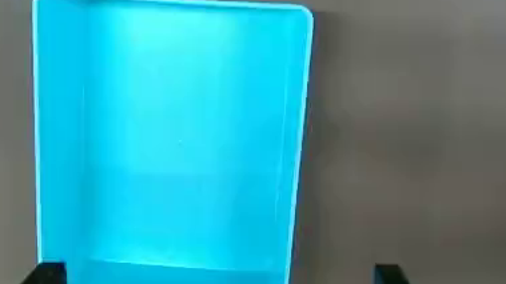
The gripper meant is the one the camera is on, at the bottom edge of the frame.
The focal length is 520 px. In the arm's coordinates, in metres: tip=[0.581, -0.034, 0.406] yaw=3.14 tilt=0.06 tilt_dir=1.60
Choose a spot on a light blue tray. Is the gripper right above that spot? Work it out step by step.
Light blue tray: pixel (170, 100)
Going straight down, the gripper lands at: (248, 82)
Offset right in the picture ≈ -0.085 m
Offset up in the picture ≈ -0.020 m
Picture right, in the arm's axes = (cos(yaw), sin(yaw)) = (cos(3.14), sin(3.14)) = (-1.000, 0.002)
Picture up, in the arm's axes = (-sin(yaw), cos(yaw)) = (-0.002, -1.000)
Move = offset right × picture right + offset up × picture up = -0.085 × (-1.000, 0.002) + (-0.020) × (-0.002, -1.000) = (0.085, 0.020) m
Goal = tip + move = (0.581, -0.034) + (0.085, 0.020) = (0.666, -0.014) m
Distance to move = √(0.085² + 0.020²) = 0.087 m
Lined up (within 0.02 m)? 0.087 ≥ 0.02, so no
